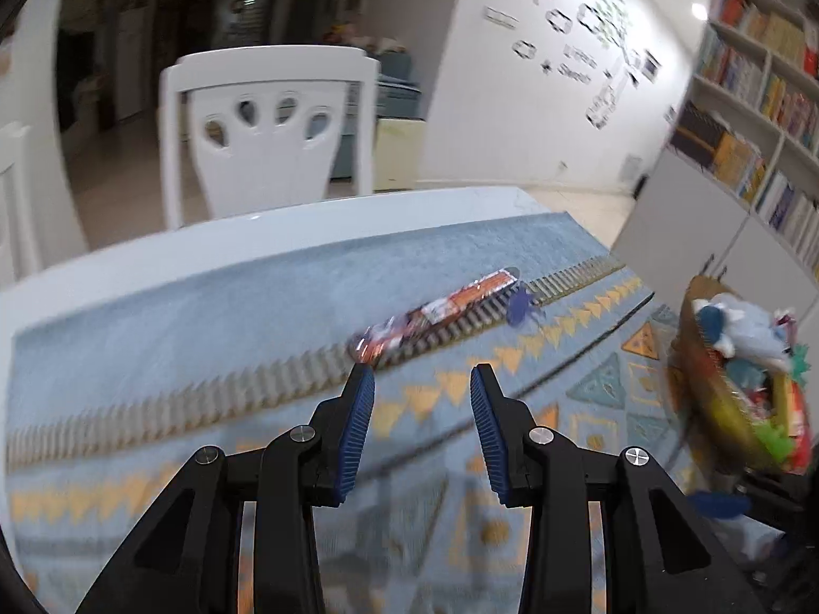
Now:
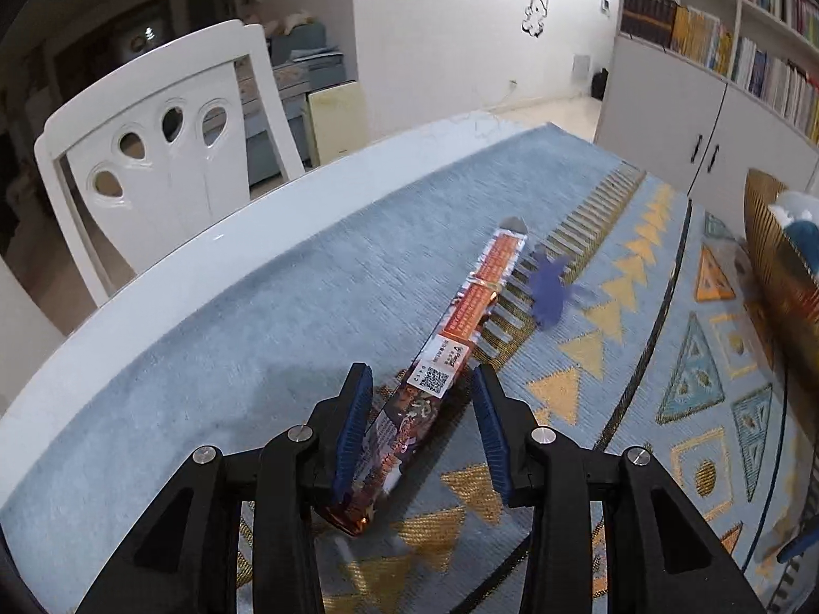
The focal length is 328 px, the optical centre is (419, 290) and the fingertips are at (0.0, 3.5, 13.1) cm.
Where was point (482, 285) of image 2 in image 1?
[478, 288]
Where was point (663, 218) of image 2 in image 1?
[622, 296]
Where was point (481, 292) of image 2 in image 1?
[475, 291]
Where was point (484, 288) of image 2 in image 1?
[478, 290]
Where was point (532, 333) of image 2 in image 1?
[502, 323]
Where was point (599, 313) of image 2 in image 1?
[547, 329]
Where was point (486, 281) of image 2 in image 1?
[482, 288]
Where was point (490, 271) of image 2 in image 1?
[486, 285]
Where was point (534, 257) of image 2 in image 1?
[517, 288]
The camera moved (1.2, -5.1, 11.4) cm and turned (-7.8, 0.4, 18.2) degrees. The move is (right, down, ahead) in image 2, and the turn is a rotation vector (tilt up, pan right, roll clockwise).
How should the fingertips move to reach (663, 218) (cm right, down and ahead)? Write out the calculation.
Same point in image 1: (622, 296)
Lens distortion: too large to triangulate
Estimated depth: about 22.1 cm
Right of the camera: about 21.2 cm
Down from the camera: about -6.3 cm
From the fingertips = (right, down, depth) - fingertips = (21.2, -6.3, 22.1) - (0.0, 3.5, 13.1) = (21.2, -9.8, 9.0) cm
If I closed now, would that point be between the fingertips? no
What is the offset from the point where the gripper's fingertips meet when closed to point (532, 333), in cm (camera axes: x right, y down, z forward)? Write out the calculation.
Same point in image 1: (502, 323)
Lens distortion: small
Without the rotation = (502, 323) rotated by (7.8, -0.4, -18.2) degrees = (499, 252)
Disparity in y = 252 - 333 = -81 px
Pixels from centre = 252 - 290 = -38 px
Depth = (focal length * move down - pixels from centre * move ahead) / disparity = (328 * (-5.1) - (-38) * 11.4) / (-81) = (-1672.8 - (-433.2)) / (-81) = -1239.6 / (-81) = 15.3 cm
Right of the camera: about 5.5 cm
Down from the camera: about 2.1 cm
From the fingertips = (right, down, depth) - fingertips = (5.5, 2.1, 15.3) - (0.0, 3.5, 13.1) = (5.5, -1.4, 2.2) cm
If I closed now, would that point be between the fingertips? no
